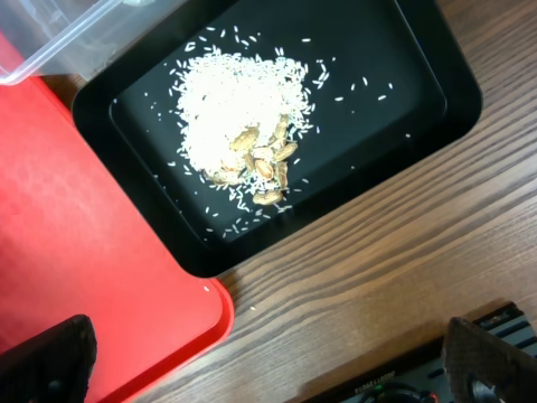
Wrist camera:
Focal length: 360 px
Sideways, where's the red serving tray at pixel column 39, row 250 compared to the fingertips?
0.237 m to the left
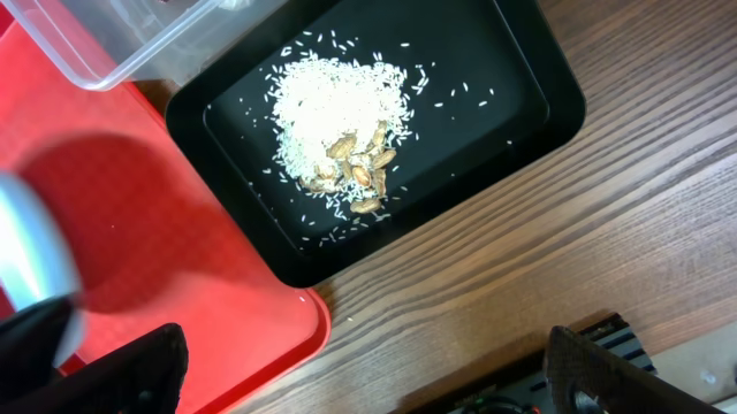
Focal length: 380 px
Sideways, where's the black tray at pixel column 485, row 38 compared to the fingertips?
0.090 m to the right
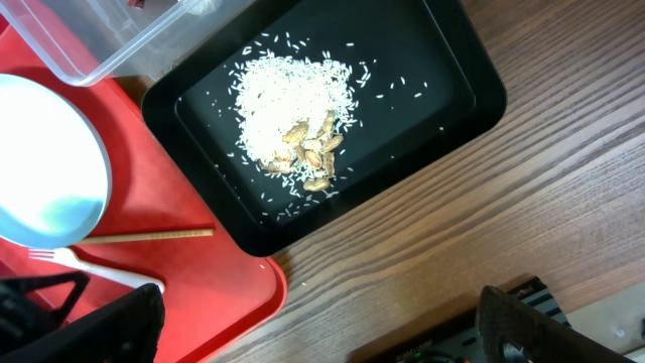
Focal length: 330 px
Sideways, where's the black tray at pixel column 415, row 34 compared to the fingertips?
0.082 m to the right
